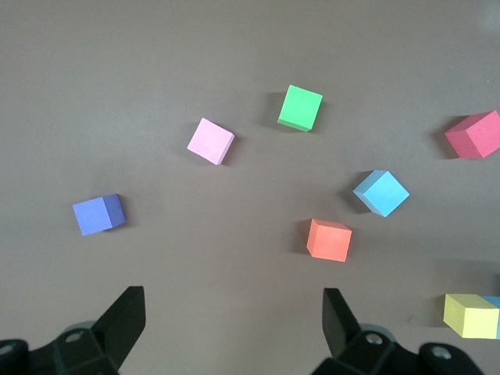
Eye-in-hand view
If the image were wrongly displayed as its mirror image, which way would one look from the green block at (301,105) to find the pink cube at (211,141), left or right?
Right

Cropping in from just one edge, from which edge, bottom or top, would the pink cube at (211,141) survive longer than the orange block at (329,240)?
Bottom

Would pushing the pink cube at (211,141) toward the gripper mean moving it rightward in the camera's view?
Yes

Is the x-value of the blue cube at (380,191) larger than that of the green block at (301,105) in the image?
Yes

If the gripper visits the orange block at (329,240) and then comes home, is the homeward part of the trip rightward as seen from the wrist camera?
No

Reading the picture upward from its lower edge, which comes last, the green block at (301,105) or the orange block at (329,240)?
The green block

